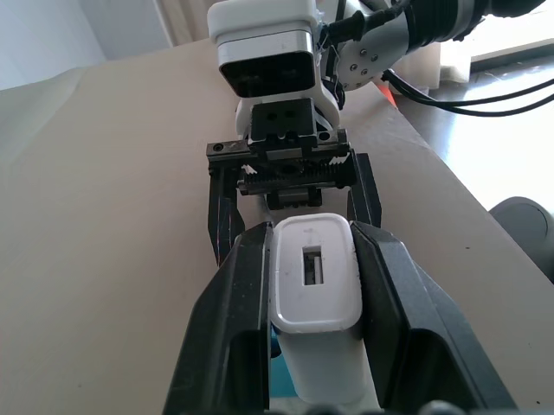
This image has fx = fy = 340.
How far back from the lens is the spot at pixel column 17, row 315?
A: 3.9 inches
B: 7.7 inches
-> B
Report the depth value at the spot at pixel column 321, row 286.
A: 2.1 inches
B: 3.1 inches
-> B
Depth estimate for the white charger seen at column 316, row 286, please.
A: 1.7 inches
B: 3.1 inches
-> B
